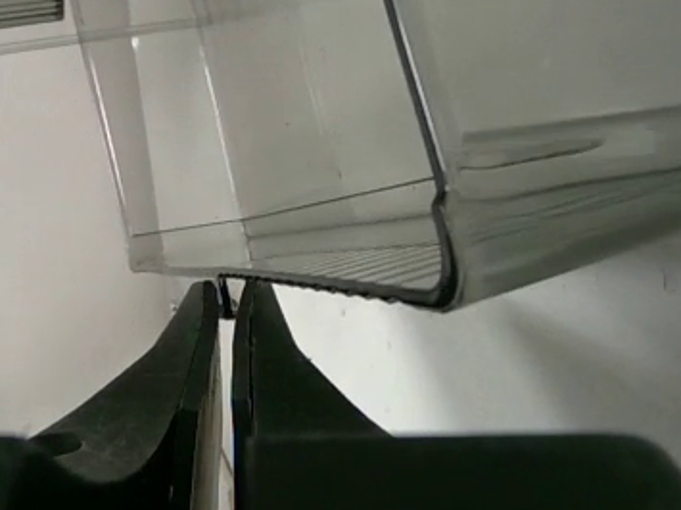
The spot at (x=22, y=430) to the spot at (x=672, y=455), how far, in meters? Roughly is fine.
0.61 meters
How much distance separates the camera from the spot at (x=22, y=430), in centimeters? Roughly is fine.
62 centimeters
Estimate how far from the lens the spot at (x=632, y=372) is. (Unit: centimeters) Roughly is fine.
11 centimeters
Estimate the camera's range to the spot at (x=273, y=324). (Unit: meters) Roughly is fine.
0.12 meters
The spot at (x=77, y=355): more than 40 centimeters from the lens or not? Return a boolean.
true
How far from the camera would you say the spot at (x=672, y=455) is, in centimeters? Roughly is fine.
11 centimeters
